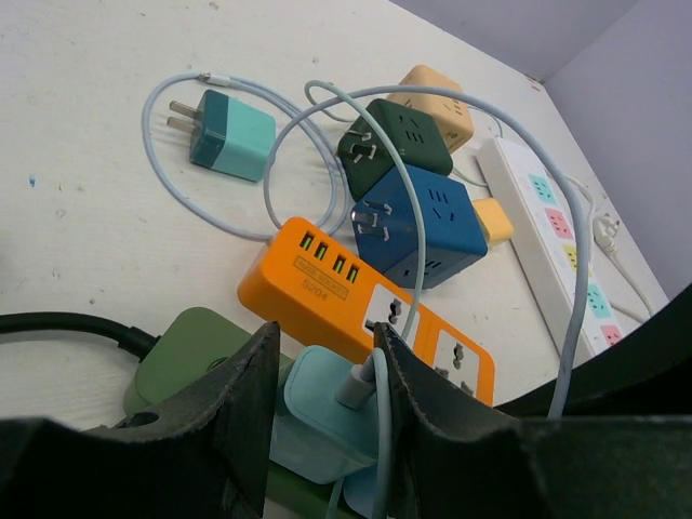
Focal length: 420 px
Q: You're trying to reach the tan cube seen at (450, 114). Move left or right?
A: Right
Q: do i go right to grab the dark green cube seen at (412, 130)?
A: Yes
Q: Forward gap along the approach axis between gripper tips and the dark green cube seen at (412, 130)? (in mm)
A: ~180 mm
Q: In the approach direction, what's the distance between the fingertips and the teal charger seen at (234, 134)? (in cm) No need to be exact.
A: ~13 cm
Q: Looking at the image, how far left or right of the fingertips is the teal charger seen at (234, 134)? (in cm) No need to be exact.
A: Left by 6 cm
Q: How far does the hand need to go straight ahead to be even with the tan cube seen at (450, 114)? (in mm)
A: ~234 mm
